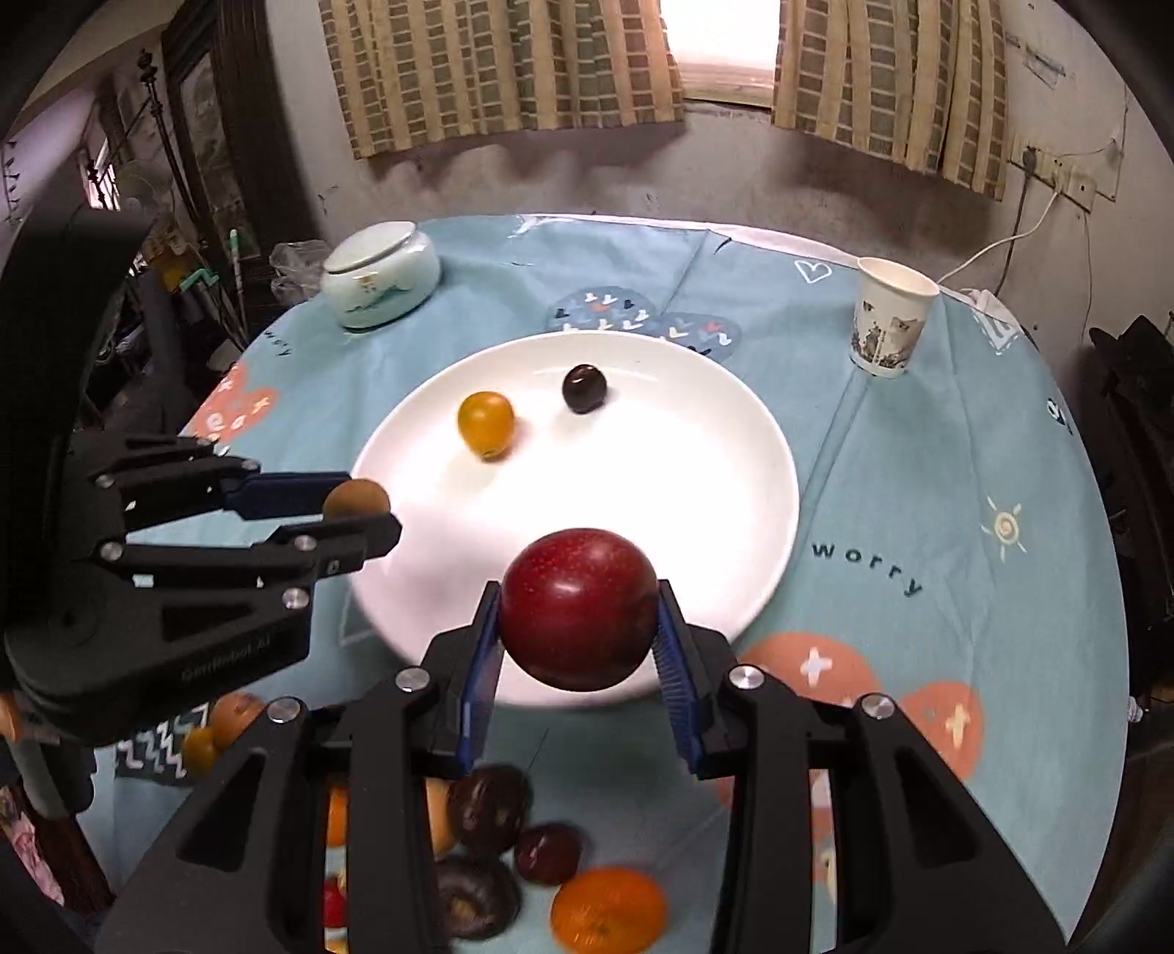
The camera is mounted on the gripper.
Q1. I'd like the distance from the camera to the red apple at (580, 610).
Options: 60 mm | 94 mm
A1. 94 mm

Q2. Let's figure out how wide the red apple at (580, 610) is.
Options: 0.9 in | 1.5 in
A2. 1.5 in

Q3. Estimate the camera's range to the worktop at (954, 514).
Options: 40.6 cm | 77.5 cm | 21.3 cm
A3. 21.3 cm

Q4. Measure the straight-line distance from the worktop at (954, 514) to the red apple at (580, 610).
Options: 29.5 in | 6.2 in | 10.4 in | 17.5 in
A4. 10.4 in

